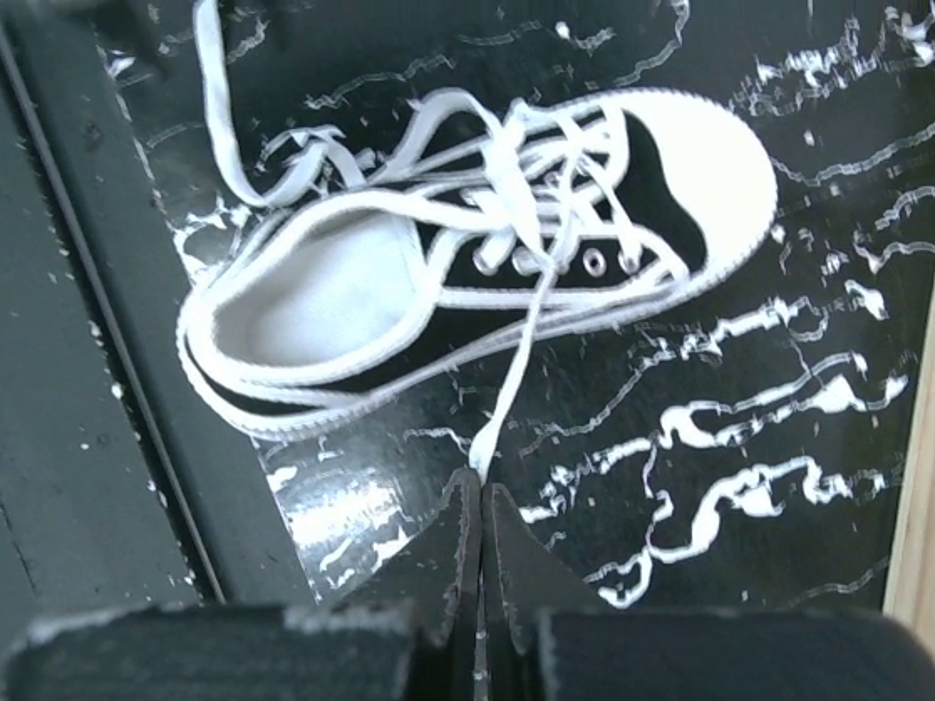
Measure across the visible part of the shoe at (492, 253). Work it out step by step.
True size ≈ 21.8 cm
Edge pixels: (265, 439), (687, 94)
Size in pixels = sqrt((687 - 265)^2 + (439 - 94)^2) = 545 px
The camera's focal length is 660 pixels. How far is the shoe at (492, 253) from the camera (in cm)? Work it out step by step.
Depth = focal length * true size / size in pixels = 660 * 21.8 / 545 = 26.4 cm
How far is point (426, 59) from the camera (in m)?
0.293
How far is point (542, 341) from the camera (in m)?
0.294
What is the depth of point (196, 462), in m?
0.288
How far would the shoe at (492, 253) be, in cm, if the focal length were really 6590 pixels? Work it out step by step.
Depth = focal length * true size / size in pixels = 6590 * 21.8 / 545 = 263.6 cm
